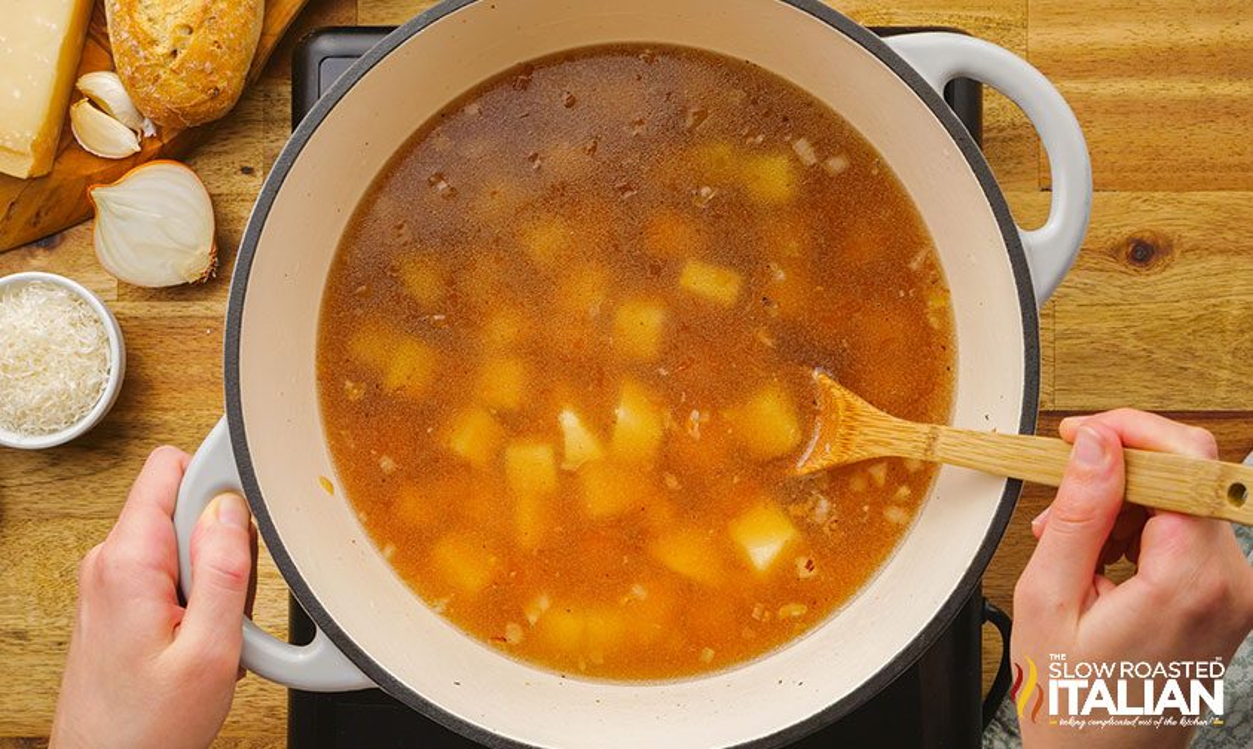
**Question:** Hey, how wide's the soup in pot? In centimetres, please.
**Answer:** 24.7cm

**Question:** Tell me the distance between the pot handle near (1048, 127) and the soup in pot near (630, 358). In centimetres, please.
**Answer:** 17.9cm

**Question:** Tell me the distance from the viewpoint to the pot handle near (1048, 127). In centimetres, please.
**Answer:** 60.7cm

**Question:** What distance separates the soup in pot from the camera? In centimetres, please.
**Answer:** 66.6cm

